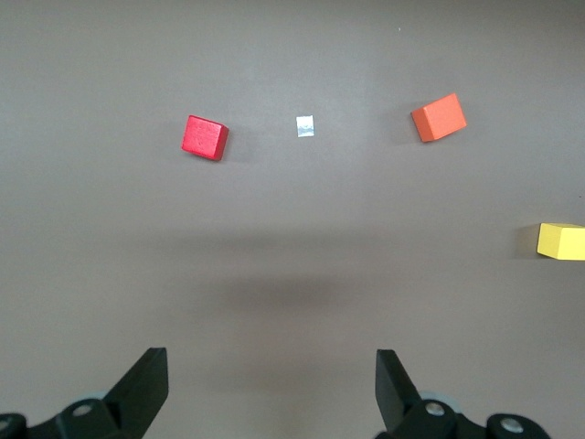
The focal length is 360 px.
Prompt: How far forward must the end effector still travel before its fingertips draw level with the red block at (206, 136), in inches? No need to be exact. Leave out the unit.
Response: 13

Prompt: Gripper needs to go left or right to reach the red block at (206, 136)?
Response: left

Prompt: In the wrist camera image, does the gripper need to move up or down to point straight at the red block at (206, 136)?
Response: up

